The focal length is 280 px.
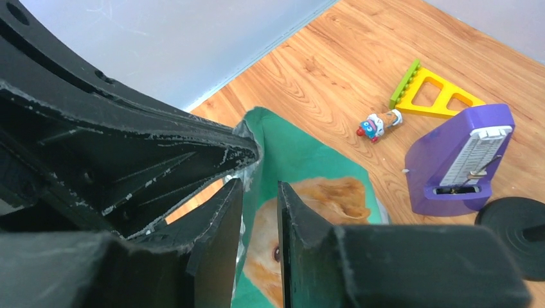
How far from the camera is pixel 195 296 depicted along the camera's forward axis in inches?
2.62

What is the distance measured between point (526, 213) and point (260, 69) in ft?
1.739

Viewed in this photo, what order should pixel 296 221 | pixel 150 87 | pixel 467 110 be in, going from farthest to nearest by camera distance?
1. pixel 150 87
2. pixel 467 110
3. pixel 296 221

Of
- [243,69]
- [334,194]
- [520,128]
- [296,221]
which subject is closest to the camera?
[296,221]

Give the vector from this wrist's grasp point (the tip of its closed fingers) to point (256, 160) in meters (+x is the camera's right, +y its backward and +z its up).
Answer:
(-0.001, -0.006, 0.013)

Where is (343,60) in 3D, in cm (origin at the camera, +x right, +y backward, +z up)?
(15.5, -57.9, 19.3)

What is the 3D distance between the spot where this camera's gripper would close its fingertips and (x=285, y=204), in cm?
4.5

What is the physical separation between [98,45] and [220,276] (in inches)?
21.69

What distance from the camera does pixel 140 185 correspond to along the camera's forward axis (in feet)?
0.403

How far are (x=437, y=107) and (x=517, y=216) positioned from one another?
196 mm

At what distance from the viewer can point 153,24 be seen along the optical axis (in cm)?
52.3

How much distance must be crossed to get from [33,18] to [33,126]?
0.142 feet

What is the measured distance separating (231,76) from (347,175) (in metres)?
0.537

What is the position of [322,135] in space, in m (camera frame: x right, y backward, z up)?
(0.101, -0.523, 0.032)

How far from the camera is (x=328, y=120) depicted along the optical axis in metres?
0.533

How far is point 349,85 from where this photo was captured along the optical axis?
21.67 inches

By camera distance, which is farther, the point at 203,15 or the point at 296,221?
the point at 203,15

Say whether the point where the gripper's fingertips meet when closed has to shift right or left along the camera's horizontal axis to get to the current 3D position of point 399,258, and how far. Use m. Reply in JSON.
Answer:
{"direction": "right", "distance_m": 0.021}

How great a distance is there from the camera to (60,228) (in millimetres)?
108

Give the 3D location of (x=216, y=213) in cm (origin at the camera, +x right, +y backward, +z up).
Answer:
(-1.9, -9.6, -2.1)

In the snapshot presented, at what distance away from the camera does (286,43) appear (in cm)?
64.4

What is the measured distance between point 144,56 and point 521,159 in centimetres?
68.4

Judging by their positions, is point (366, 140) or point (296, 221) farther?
point (366, 140)

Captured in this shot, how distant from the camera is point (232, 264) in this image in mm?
126

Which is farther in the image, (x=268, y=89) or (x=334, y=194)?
(x=268, y=89)

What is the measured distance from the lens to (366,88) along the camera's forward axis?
0.538m

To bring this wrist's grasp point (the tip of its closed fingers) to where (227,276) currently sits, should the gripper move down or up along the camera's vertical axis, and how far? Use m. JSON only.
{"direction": "down", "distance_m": 0.033}
